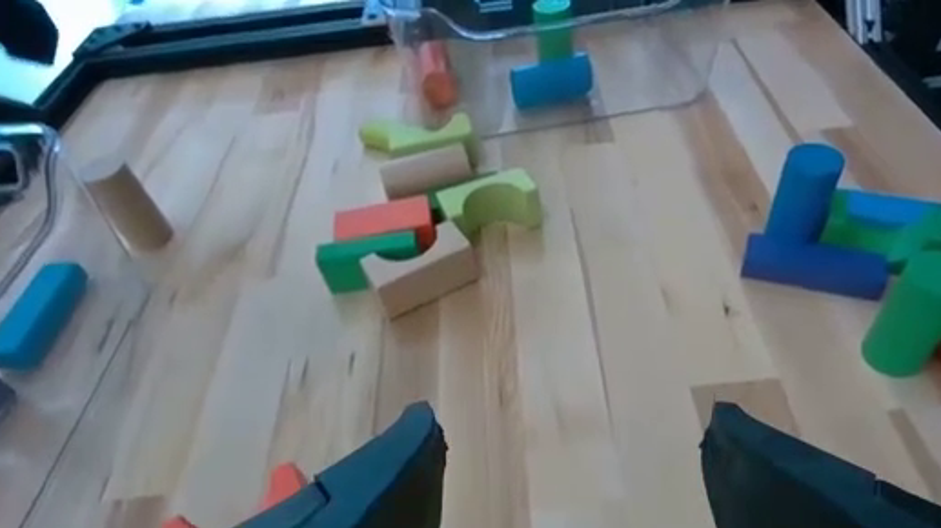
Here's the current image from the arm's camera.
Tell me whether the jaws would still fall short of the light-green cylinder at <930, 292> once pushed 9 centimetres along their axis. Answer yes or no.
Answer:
Yes.
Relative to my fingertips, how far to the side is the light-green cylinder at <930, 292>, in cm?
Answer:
Right: 16.9 centimetres.
